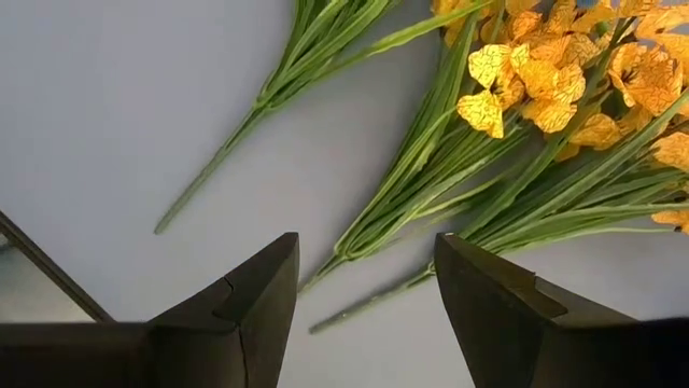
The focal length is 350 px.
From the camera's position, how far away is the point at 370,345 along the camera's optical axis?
25.2 centimetres

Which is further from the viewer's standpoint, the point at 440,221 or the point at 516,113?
the point at 440,221

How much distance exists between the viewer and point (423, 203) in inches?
7.71

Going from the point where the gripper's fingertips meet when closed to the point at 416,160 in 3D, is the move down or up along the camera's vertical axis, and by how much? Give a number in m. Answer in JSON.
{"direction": "up", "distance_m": 0.035}

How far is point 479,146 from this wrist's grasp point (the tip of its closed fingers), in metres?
0.10

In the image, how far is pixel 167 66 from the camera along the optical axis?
0.22 m

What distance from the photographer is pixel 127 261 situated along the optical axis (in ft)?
0.93

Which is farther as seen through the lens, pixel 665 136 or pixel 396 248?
pixel 396 248

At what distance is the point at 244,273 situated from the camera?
7.7 centimetres

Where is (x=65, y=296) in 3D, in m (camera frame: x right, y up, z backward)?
(-0.236, -0.091, -0.295)

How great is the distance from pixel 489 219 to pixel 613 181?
0.06m

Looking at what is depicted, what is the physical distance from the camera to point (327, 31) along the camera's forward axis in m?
0.18

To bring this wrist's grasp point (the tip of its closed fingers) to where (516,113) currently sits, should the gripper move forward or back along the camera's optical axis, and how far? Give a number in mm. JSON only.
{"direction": "forward", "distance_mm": 45}

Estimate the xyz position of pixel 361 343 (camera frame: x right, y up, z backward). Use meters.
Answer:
(0.013, -0.111, -0.254)

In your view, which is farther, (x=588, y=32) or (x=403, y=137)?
(x=403, y=137)

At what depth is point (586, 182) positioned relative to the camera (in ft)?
0.52

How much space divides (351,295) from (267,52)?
166mm

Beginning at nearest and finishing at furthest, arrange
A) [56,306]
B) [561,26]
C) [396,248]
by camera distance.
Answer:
1. [561,26]
2. [396,248]
3. [56,306]

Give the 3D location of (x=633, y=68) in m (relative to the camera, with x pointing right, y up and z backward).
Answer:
(0.117, 0.049, -0.140)

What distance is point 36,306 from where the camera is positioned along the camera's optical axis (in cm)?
30.4

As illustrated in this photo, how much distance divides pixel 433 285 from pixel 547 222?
0.08m

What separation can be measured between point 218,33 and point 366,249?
0.16 meters

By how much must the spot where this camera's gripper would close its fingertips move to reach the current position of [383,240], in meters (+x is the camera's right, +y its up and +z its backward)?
(0.014, -0.012, -0.106)

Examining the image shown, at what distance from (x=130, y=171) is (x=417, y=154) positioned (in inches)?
8.02

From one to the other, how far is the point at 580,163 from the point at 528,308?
130mm

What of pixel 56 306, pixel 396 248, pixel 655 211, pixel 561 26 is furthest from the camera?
pixel 56 306

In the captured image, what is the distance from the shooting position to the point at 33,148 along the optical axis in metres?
0.27
